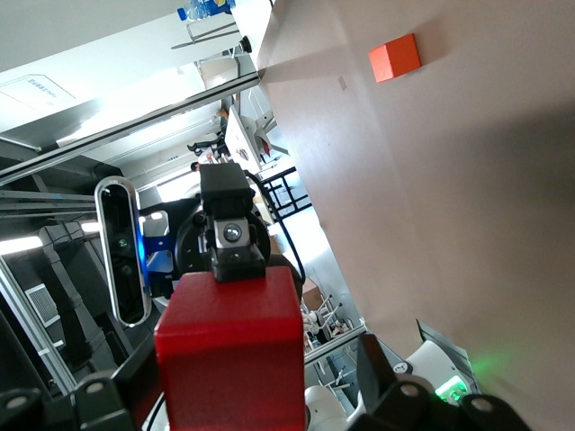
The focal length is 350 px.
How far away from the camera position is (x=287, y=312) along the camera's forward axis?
133 millimetres

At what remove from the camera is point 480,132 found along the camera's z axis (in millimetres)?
456

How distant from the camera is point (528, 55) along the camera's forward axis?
1.162ft

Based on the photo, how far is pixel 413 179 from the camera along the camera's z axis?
2.163ft

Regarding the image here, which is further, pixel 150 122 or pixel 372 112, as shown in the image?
pixel 150 122

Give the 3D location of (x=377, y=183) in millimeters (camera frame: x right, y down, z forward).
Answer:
(209, -75, 807)

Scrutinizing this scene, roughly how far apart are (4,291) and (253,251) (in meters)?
1.547

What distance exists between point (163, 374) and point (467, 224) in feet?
1.818

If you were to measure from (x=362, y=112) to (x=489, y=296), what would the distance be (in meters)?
0.427

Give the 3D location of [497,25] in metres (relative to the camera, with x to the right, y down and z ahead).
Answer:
(0.227, -0.206, 0.373)

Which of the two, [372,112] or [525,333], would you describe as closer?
[525,333]

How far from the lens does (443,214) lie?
0.616 m

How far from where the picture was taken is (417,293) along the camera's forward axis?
0.866 metres

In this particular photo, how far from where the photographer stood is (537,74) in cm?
35.4

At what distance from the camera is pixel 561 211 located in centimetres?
39.3

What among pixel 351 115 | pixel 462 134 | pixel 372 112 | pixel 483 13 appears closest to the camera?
pixel 483 13

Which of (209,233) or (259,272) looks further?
(209,233)

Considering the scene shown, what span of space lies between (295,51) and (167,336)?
0.940 metres

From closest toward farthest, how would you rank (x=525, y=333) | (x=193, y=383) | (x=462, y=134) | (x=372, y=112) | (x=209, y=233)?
(x=193, y=383)
(x=209, y=233)
(x=462, y=134)
(x=525, y=333)
(x=372, y=112)

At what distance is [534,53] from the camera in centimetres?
34.8

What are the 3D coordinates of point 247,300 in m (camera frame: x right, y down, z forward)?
(-0.017, 0.035, 0.142)

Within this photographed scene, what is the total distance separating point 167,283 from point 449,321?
0.654 m

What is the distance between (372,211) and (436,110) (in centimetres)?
41.7
